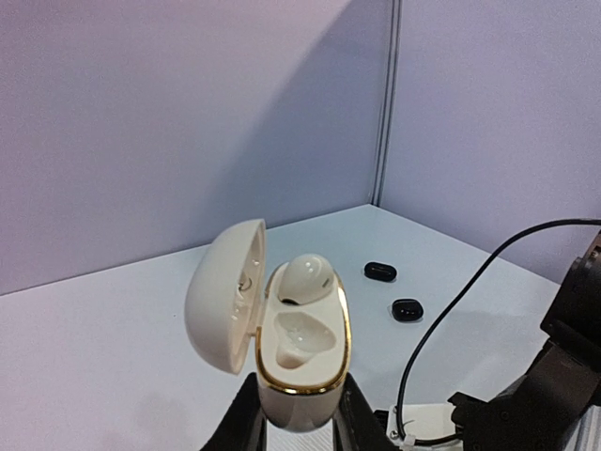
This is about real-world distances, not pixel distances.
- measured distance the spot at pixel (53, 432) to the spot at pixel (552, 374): 46 centimetres.
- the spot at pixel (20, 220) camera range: 42 centimetres.
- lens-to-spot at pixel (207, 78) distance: 58 centimetres.
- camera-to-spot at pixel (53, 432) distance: 24 centimetres.
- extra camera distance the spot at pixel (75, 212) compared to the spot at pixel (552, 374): 38 centimetres.
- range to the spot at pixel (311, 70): 75 centimetres.
